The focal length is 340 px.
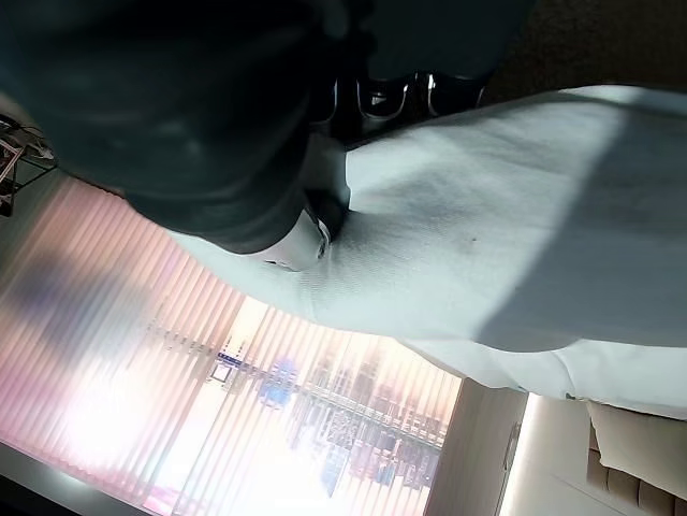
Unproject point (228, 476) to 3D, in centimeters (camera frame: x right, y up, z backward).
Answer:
(-43.8, -89.1, -149.2)

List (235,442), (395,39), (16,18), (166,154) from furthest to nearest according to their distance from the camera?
(235,442) → (395,39) → (166,154) → (16,18)

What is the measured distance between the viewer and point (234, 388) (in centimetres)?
161.3

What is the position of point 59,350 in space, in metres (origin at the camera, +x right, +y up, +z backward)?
(-1.332, -0.382, -1.681)

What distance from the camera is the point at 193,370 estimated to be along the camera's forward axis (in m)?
1.648

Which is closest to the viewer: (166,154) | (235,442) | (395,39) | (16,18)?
(16,18)

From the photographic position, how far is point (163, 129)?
63 mm

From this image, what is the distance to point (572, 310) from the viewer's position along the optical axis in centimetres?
12.8

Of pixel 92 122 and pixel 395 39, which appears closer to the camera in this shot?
pixel 92 122

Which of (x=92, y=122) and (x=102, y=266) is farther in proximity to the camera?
(x=102, y=266)

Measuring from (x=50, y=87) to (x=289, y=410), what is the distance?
1.666 meters

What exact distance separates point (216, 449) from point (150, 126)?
174.5cm

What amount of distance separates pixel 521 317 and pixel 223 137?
0.118 meters

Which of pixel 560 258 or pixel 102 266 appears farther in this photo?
pixel 102 266

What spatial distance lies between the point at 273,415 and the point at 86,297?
45.71 inches

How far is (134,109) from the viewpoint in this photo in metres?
0.059

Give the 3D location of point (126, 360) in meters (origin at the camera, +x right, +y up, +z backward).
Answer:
(-0.993, -0.427, -1.672)

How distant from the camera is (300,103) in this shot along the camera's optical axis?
3.28 inches

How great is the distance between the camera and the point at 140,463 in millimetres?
1513

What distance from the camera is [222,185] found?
0.078 metres

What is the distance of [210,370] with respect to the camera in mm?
1643

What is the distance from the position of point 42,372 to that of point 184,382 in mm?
696

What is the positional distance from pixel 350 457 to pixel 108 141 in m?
1.679
